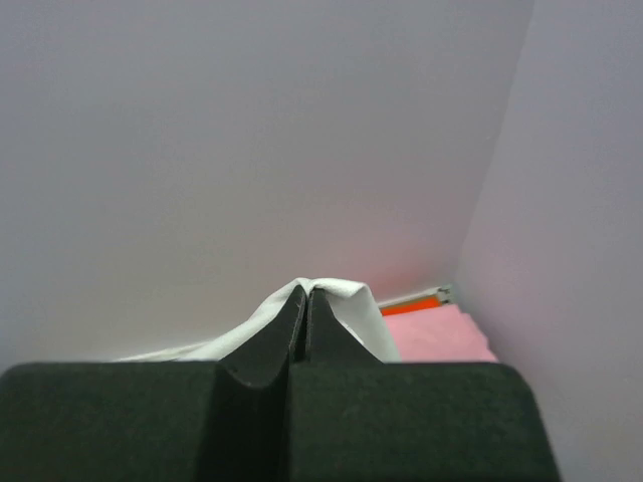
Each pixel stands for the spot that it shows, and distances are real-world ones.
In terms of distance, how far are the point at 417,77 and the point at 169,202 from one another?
13.53 inches

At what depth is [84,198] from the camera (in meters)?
0.469

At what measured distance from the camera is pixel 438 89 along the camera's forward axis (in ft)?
1.596

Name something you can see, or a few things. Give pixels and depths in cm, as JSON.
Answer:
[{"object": "pink shirt", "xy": [437, 336], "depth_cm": 65.1}]

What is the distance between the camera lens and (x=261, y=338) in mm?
94

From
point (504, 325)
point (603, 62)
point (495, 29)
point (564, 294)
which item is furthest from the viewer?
point (504, 325)

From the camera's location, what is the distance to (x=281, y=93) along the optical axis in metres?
0.442

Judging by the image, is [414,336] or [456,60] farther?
[414,336]

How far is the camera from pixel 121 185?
47.0cm

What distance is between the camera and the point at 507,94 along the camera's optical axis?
51.8cm

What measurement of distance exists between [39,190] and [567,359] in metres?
0.692

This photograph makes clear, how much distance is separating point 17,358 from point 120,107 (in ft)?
1.622

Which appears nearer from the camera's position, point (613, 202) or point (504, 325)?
point (613, 202)

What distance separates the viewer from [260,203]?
0.540 metres

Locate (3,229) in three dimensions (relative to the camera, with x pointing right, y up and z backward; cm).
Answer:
(-38.8, 1.7, -47.1)

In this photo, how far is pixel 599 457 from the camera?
0.498m

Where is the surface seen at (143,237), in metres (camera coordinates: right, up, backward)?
(-0.245, 0.008, -0.531)
